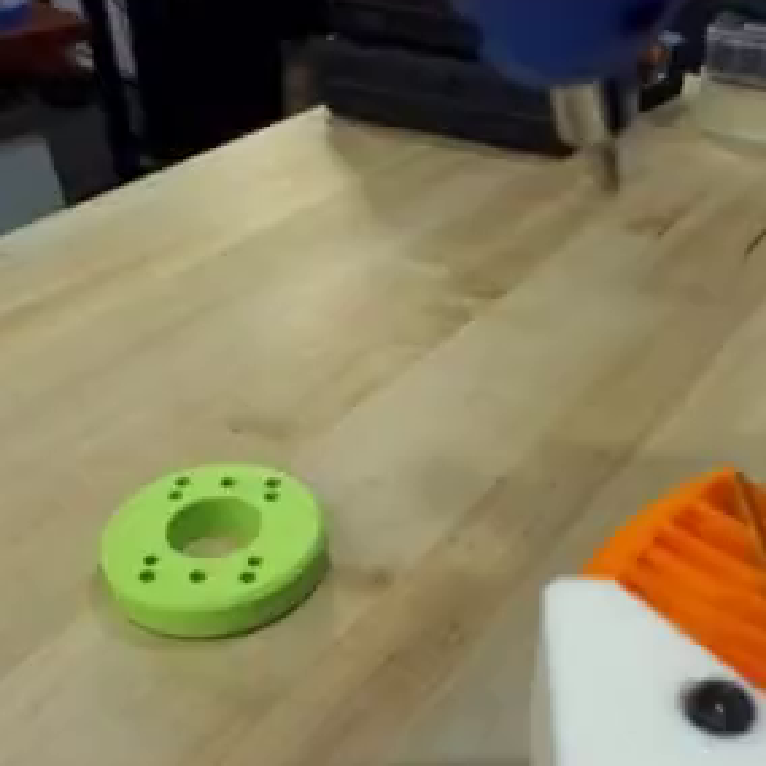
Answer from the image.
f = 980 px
**Can you estimate how wide the lime-green disc at 192,594 actually is?**
0.085 m

**Looking at this photo, what's the depth of the lime-green disc at 192,594?**
0.371 m

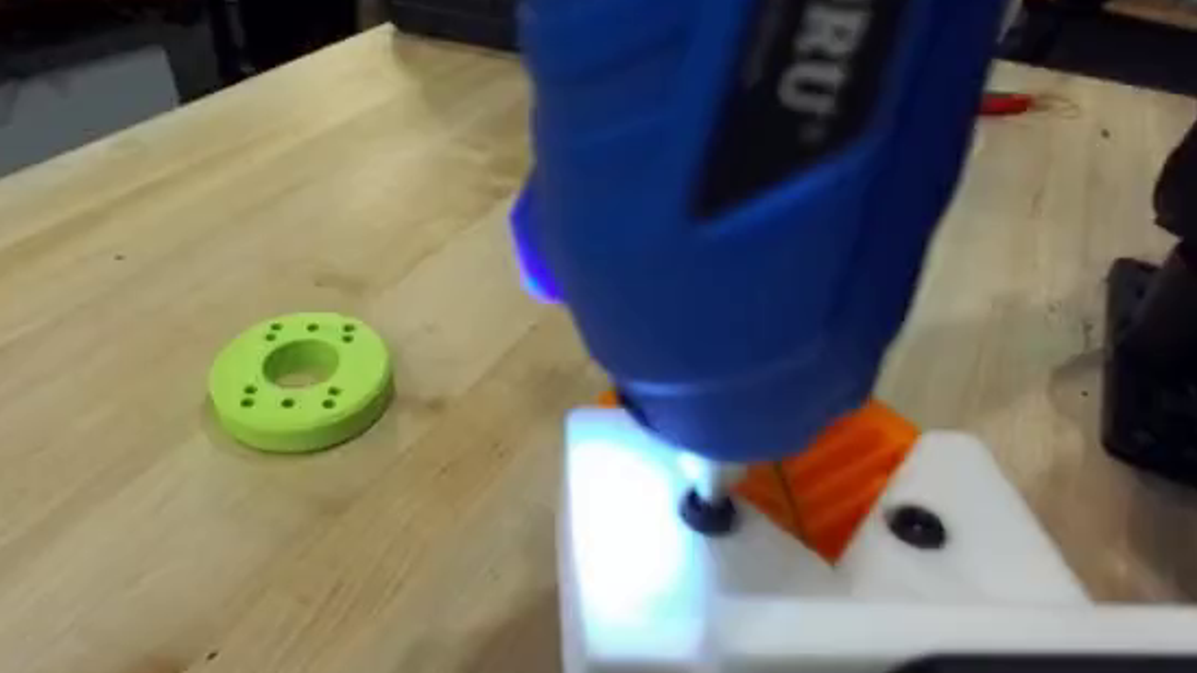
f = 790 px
**Looking at this photo, what's the depth of the lime-green disc at 302,374?**
0.416 m

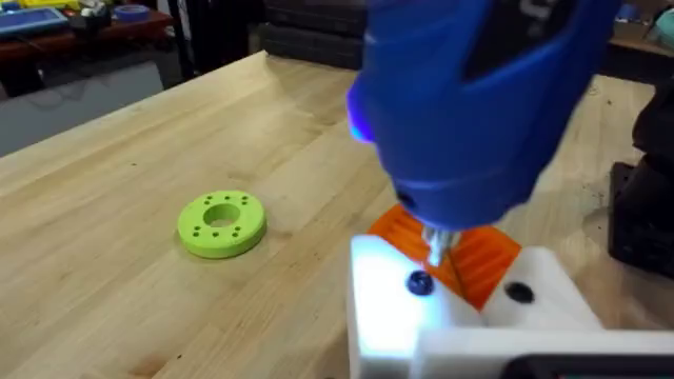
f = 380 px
**Looking at this photo, what's the depth of the lime-green disc at 221,220?**
0.416 m

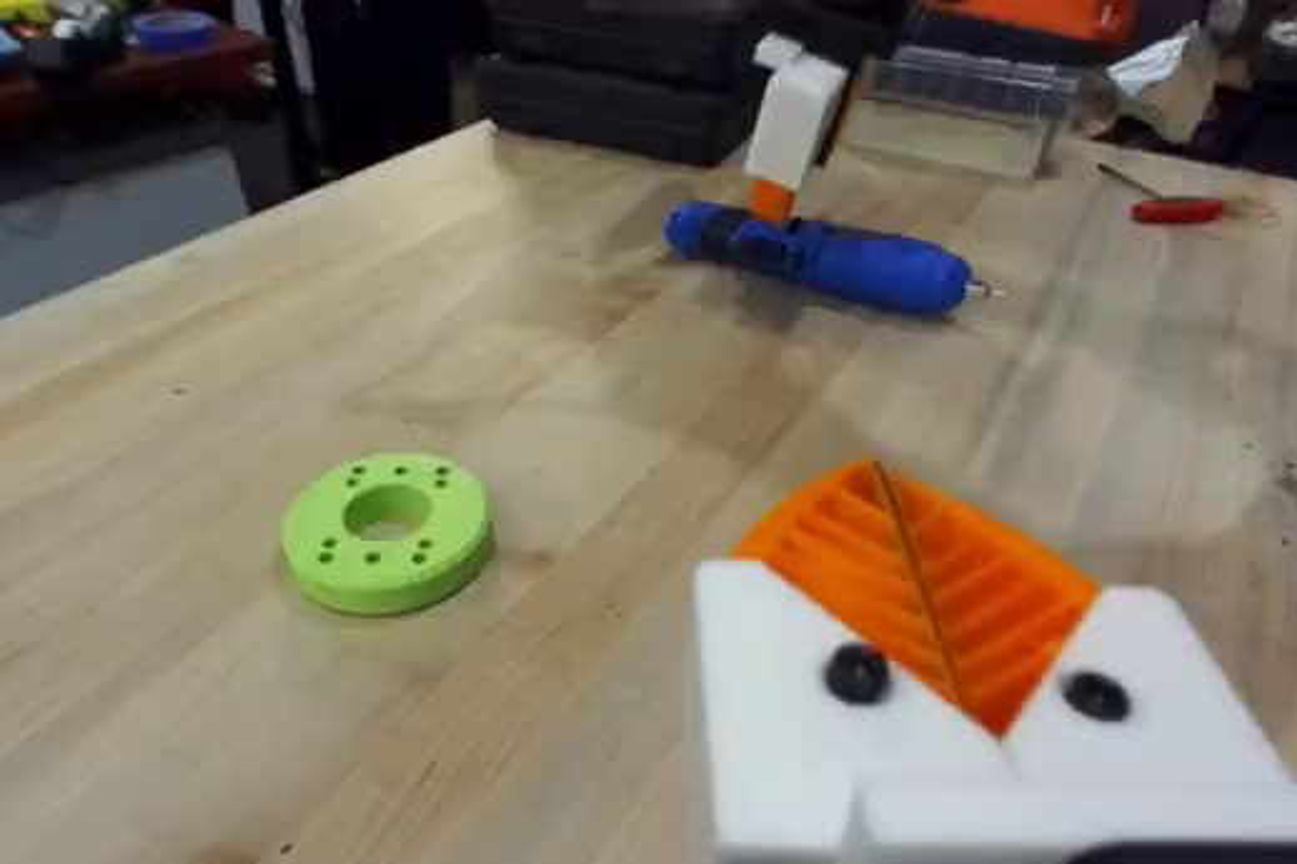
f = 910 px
**Looking at this photo, what's the depth of the screwdriver at 897,274?**
0.573 m

